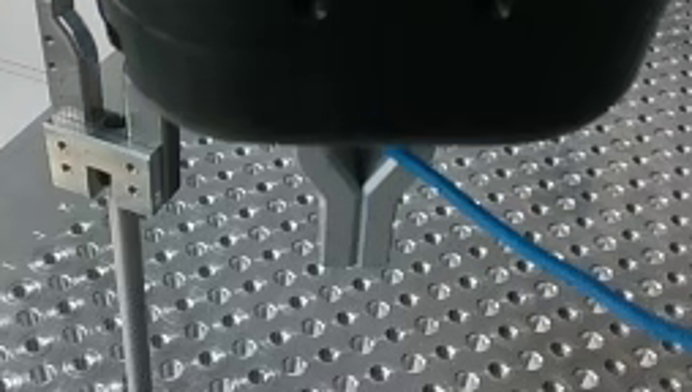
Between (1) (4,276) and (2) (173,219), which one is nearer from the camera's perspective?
(1) (4,276)

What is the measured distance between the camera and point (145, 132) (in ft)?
0.643

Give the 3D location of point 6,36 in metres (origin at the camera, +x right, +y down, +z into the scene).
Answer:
(-0.660, -0.311, 1.578)

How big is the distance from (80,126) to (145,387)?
0.107 meters

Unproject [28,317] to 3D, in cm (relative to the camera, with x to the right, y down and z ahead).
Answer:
(-12.2, 4.7, 31.1)

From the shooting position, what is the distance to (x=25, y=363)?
293 millimetres

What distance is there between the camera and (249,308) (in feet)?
1.066

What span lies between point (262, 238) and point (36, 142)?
12.4cm

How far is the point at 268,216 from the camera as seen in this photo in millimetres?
367

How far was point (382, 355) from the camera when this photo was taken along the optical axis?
0.314 meters

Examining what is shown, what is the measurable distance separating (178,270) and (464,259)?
121mm

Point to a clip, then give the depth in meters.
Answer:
[99,161], 0.201 meters

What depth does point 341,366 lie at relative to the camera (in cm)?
30.8

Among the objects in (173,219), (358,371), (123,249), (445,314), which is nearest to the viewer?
(123,249)

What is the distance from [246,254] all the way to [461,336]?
0.094 m

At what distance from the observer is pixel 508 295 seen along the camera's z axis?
1.142 ft

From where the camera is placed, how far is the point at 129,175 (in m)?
0.201

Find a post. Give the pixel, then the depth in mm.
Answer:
(132, 300), 241 mm

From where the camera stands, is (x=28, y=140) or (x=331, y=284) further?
(x=28, y=140)
